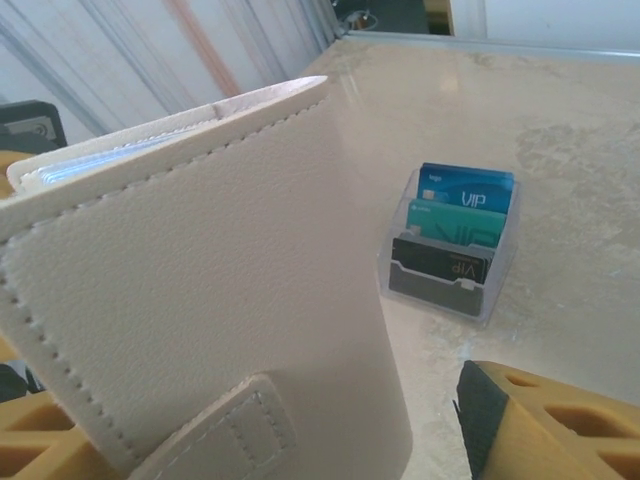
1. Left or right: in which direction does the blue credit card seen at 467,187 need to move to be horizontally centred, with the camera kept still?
left
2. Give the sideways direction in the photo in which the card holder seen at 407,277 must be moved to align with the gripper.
left
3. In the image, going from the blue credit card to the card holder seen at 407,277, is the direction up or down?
down
